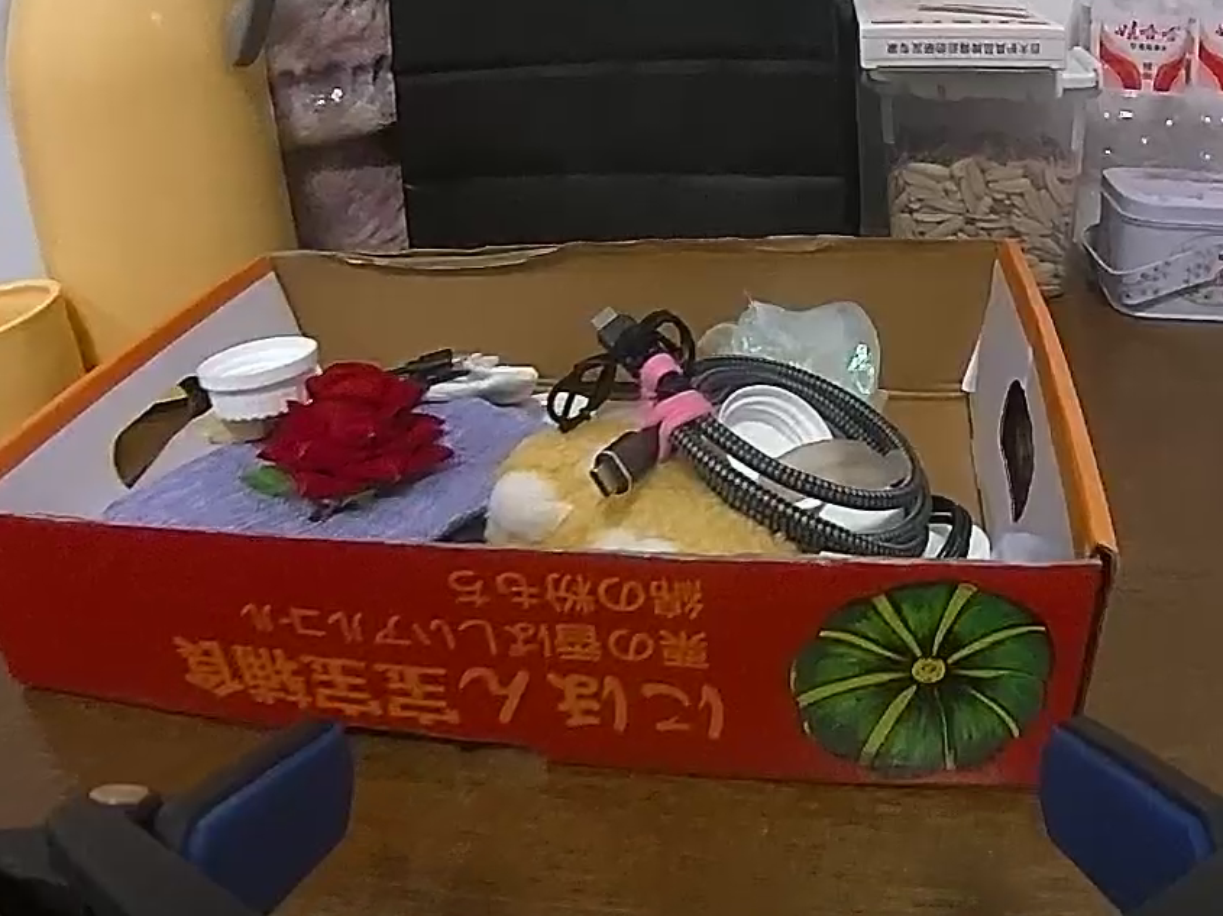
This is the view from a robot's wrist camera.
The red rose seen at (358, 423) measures 5.2 cm across.
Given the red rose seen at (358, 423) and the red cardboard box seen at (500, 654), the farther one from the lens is the red rose.
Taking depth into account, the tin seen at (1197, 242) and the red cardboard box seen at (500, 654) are 42.2 cm apart.
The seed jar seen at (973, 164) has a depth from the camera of 52.7 cm.
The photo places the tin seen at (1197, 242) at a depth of 50.3 cm.
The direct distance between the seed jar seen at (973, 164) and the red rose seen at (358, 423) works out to 34.8 cm.
